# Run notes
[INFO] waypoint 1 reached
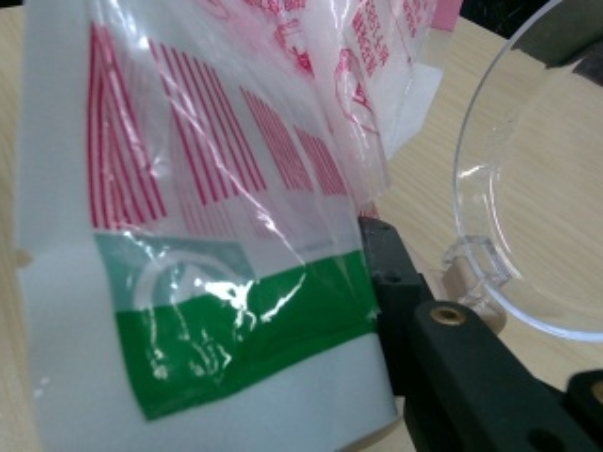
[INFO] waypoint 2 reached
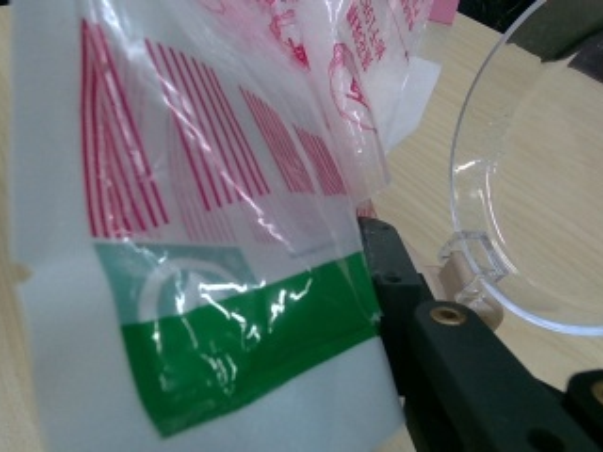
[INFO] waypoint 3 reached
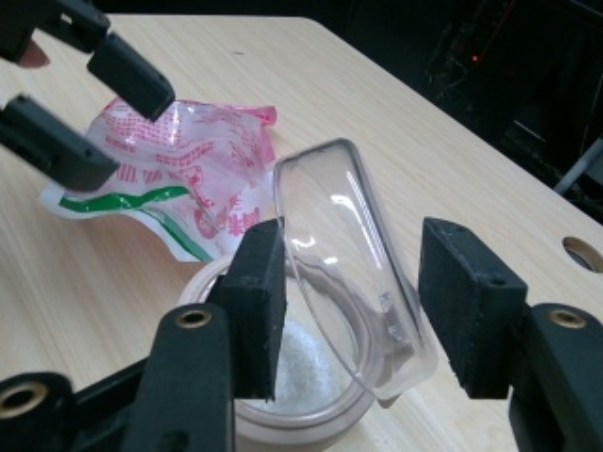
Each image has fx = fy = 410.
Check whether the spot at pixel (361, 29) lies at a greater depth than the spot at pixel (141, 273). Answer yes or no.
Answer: Yes.
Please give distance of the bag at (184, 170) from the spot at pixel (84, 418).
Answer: About 19.1 cm.
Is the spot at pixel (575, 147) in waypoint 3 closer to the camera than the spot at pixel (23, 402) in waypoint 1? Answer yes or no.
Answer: No.
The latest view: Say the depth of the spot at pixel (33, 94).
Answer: About 35.4 cm.
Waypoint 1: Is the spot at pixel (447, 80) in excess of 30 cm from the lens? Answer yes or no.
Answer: Yes.
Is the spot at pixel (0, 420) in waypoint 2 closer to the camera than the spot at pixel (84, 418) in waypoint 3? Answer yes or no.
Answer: No.
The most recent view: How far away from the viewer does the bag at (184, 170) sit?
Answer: About 23.9 cm.
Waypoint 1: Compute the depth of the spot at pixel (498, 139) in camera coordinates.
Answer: About 12.6 cm.
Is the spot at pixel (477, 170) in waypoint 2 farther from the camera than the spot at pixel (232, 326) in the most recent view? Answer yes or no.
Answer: Yes.
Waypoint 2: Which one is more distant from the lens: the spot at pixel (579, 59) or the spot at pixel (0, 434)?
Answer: The spot at pixel (0, 434).
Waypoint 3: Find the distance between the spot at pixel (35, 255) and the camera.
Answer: About 25.0 cm.
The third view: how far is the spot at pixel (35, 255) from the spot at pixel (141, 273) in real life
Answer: About 6.2 cm.
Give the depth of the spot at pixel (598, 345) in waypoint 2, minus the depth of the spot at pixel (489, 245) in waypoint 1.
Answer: 9.7 cm.
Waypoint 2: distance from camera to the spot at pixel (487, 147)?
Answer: About 12.6 cm.
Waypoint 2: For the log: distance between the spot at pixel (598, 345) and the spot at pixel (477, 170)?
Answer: About 16.7 cm.
